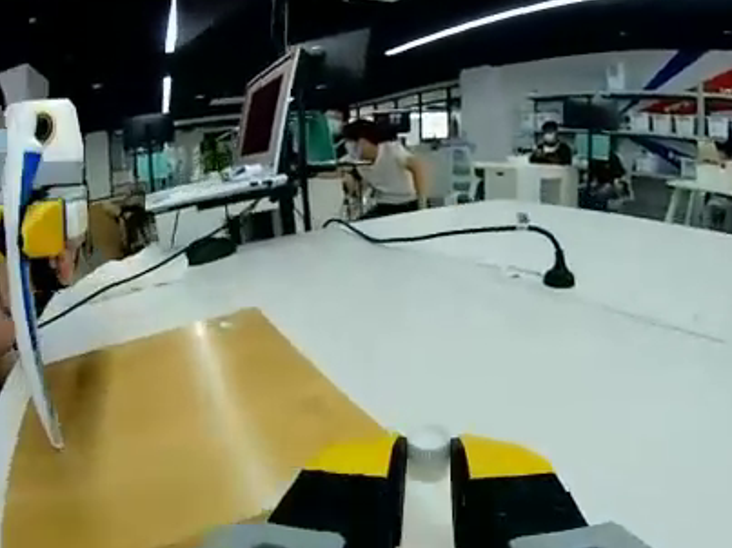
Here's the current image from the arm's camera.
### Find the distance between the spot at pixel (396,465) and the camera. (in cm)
9.0 centimetres

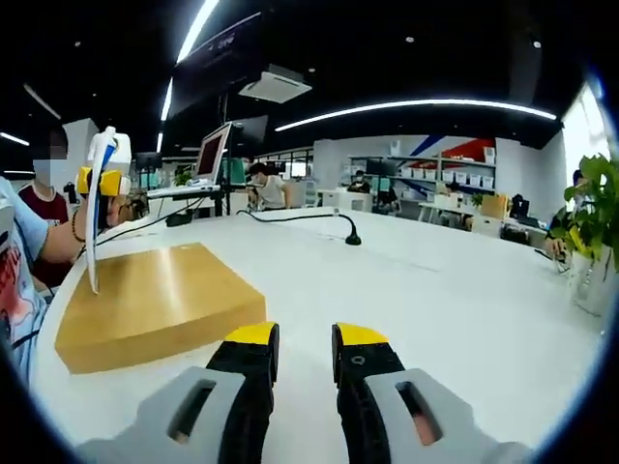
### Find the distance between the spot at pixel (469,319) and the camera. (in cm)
16.3 centimetres

